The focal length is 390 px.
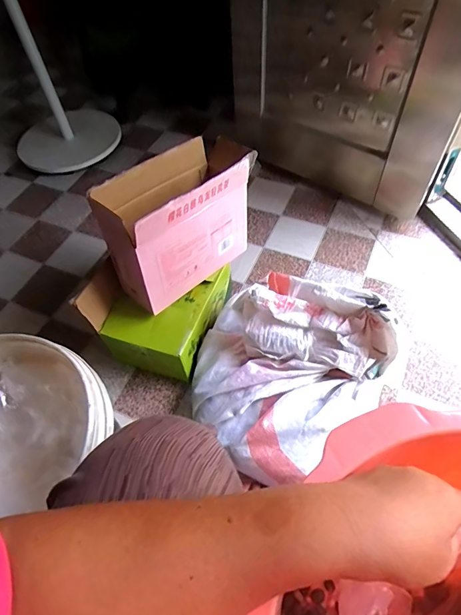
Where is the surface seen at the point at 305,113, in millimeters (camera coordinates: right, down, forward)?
(206, -533, 1071)

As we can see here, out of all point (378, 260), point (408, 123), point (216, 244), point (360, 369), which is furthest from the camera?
point (378, 260)

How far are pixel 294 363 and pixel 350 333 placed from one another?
118mm

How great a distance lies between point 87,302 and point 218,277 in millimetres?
278

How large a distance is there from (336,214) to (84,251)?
0.73 m

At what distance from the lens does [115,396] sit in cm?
83.6

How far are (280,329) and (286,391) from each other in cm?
12.0

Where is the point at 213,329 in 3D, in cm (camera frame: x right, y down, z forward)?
(-3.6, 4.8, 83.2)

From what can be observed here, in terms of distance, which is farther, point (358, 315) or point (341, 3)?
point (341, 3)

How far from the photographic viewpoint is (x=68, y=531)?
23.3cm

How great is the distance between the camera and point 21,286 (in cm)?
100.7

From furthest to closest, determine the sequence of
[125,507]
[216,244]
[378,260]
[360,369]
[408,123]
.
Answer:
[378,260]
[408,123]
[216,244]
[360,369]
[125,507]

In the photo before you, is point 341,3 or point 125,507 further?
point 341,3

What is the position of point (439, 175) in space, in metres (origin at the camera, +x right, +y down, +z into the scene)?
(0.544, -0.343, 1.016)

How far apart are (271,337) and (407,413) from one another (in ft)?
1.46

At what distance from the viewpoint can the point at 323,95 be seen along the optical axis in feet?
3.20

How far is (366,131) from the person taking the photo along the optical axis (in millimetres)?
975

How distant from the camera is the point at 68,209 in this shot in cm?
114.9

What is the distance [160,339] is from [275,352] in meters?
0.23

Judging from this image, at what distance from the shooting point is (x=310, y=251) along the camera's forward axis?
1.05 metres

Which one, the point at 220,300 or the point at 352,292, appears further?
the point at 220,300

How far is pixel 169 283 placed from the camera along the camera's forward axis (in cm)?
76.2

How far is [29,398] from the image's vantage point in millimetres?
551
